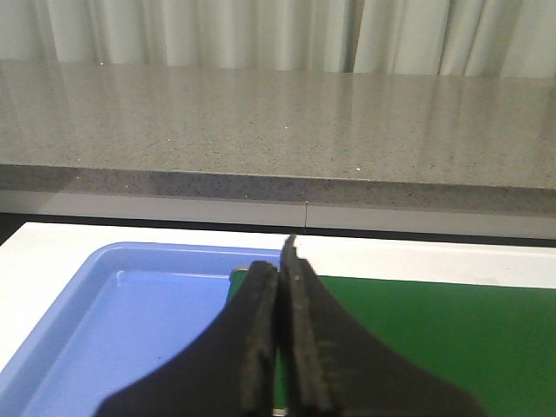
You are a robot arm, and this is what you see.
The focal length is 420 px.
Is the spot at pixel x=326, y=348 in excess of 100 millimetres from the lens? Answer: No.
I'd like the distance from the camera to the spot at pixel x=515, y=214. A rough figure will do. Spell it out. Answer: Five hundred eighty millimetres.
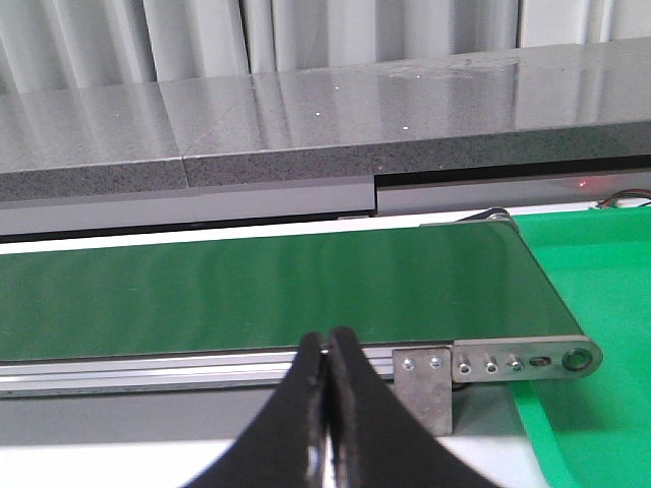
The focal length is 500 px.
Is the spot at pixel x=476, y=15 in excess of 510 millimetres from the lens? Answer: Yes.
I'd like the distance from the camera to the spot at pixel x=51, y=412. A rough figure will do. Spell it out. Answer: Three hundred seventy-five millimetres.
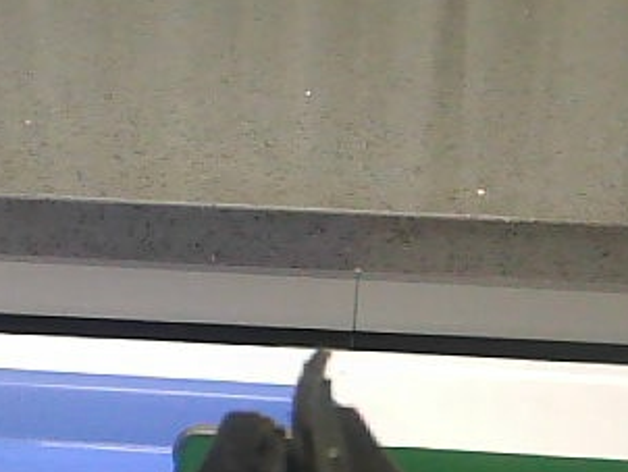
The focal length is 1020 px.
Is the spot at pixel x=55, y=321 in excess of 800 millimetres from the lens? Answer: No.
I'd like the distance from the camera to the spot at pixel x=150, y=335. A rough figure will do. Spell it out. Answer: Six hundred twenty-six millimetres.
